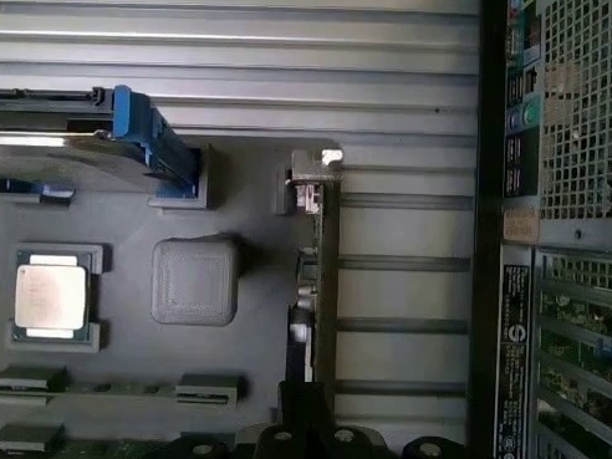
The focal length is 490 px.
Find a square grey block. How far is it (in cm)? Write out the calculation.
Position in the image: (194, 271)
Opposite edges: (195, 239), (195, 325)
Apparent size = 325 - 239 = 86 px
Real size: about 2.9 cm
Distance from the camera = focal length * real size / apparent size = 490 * 2.9 / 86 = 16.5 cm
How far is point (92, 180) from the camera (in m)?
0.255
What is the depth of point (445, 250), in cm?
31.2
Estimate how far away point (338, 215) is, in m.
0.313
